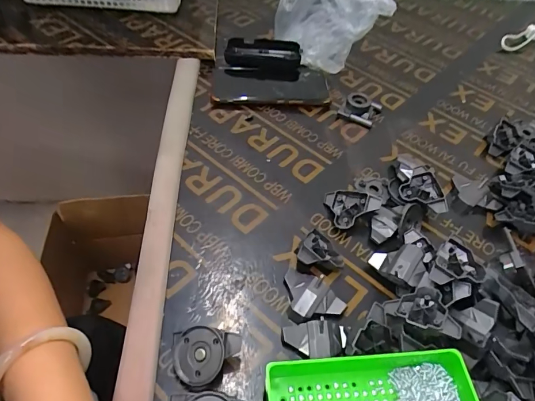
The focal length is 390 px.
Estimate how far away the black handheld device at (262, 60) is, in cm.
60.6
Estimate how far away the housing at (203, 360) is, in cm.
30.3
